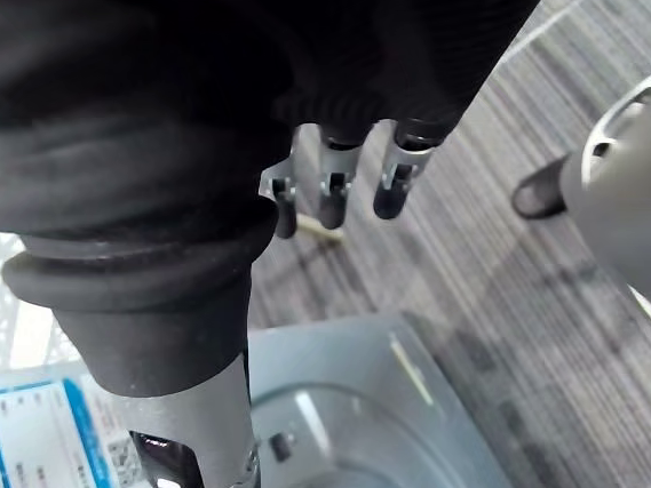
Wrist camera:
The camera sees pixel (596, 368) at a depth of 49 cm.
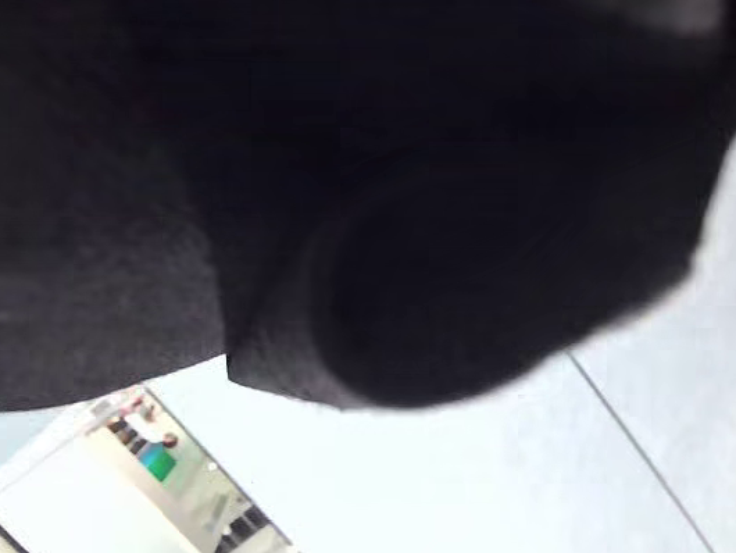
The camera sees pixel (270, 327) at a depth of 7 cm.
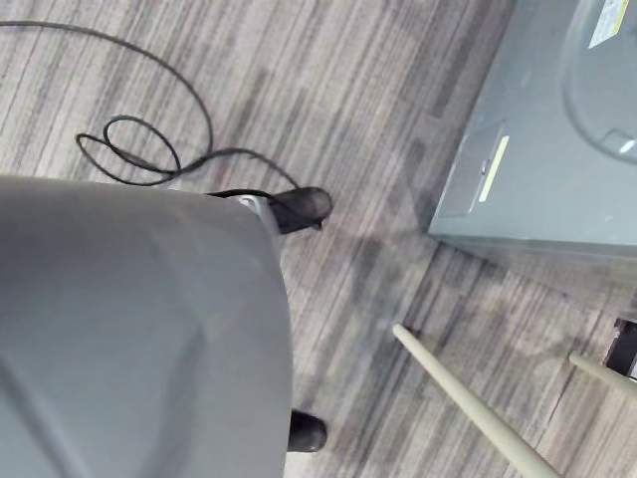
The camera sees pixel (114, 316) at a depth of 7 cm.
